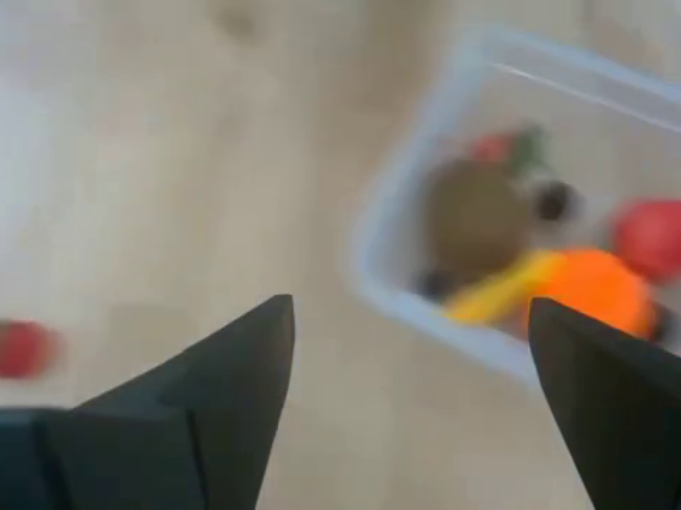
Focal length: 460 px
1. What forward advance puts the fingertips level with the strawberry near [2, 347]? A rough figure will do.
4 in
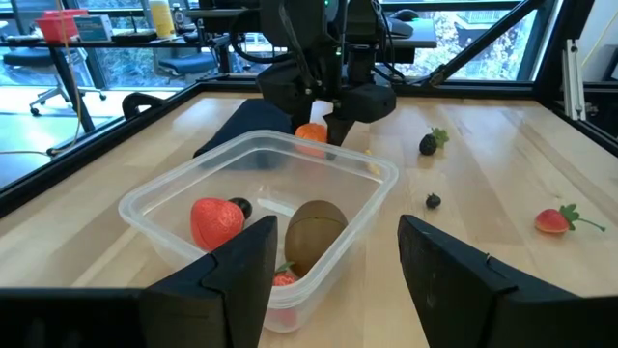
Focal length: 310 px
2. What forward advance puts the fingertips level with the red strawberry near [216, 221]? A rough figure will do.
5 in
